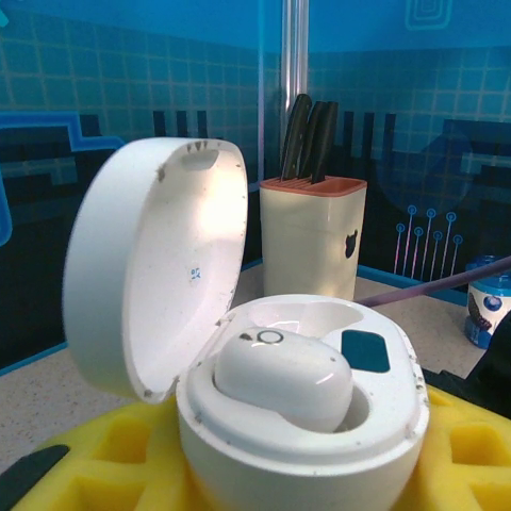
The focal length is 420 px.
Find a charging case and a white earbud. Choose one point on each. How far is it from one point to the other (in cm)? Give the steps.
Charging case: at (153, 263), depth ~ 6.8 cm
White earbud: at (289, 373), depth ~ 5.7 cm
Gap across the image ~ 2.7 cm
Depth gap = 6.8 - 5.7 = 1.1 cm
Straight-line distance = sqrt(gap across the image**2 + depth gap**2) = sqrt(2.7**2 + 1.1**2) = 2.9 cm
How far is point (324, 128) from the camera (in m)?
0.598
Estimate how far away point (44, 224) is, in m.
0.528
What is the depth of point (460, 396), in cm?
17.8
